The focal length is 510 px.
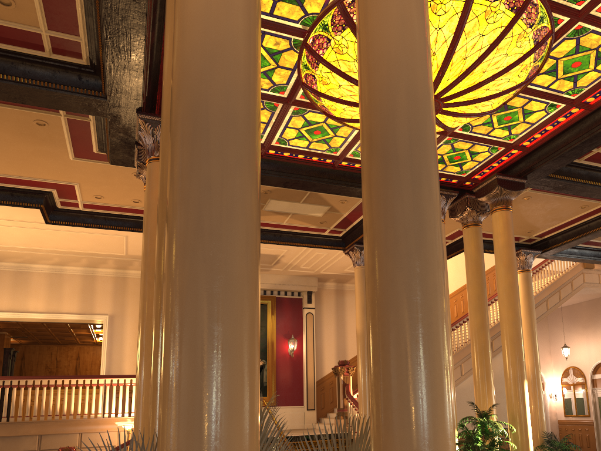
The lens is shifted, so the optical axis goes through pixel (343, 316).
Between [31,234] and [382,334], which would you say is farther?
[31,234]

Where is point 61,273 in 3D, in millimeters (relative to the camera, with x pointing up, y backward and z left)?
(1188, -14270, 7813)

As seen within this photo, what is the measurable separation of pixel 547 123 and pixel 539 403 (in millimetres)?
7155

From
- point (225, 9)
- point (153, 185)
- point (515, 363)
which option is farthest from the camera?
point (515, 363)

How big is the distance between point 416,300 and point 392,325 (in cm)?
14

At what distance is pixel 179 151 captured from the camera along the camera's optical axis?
1.86 metres

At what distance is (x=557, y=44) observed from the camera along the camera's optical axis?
5963 mm

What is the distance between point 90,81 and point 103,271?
31.1 feet

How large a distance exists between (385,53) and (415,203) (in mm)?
720

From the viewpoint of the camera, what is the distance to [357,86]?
5809mm

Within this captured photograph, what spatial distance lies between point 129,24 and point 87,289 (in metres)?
10.9

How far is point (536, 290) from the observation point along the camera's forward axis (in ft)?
55.3

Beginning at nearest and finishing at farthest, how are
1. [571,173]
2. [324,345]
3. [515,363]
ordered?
[515,363] < [571,173] < [324,345]

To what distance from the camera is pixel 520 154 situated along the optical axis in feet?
28.0

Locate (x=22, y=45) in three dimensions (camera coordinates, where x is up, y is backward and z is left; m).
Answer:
(3.01, -5.67, 3.58)

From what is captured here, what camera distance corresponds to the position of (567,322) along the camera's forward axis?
1985 centimetres

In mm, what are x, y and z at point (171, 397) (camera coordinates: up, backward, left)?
(-270, -1703, 562)

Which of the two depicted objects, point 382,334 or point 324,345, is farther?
point 324,345

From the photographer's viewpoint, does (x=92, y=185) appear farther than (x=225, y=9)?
Yes

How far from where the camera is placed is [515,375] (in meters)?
8.23

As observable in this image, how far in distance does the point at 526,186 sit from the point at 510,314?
8.12 ft

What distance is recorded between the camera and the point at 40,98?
6.12m

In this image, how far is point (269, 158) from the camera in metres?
8.27
